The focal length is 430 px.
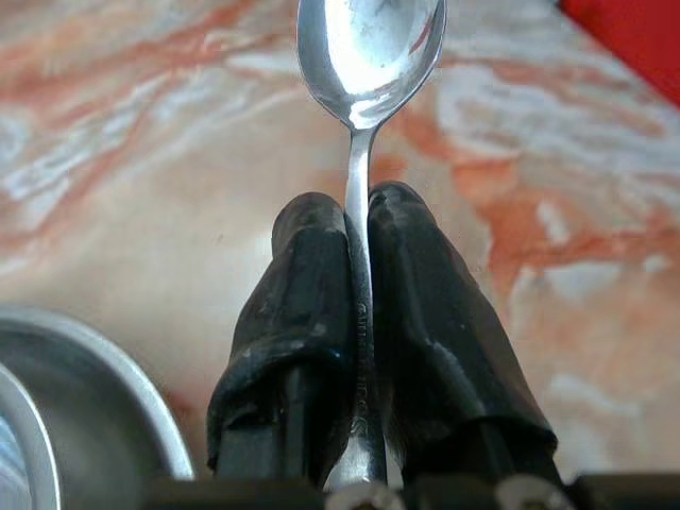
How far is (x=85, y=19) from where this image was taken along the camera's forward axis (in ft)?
1.112

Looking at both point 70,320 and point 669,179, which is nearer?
point 70,320

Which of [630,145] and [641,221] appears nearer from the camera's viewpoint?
[641,221]

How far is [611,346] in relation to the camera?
0.545 feet

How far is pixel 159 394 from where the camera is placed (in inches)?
5.10

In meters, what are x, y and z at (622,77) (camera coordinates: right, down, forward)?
(0.181, -0.114, 0.275)

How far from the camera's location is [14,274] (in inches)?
7.61

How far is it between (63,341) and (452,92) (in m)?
0.242

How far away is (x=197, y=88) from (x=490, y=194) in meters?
0.193

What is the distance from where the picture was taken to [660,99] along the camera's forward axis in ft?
0.852

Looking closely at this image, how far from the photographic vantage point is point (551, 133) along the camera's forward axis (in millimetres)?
243

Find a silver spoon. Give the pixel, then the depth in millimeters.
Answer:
(369, 44), 116 millimeters

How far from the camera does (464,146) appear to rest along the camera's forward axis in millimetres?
237

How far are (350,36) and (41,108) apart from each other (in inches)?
9.66

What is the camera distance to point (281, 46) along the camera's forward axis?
0.304 metres

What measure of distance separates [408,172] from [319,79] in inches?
4.48

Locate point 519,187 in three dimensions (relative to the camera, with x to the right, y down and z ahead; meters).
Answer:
(0.091, -0.033, 0.217)

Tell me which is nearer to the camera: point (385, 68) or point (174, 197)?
point (385, 68)
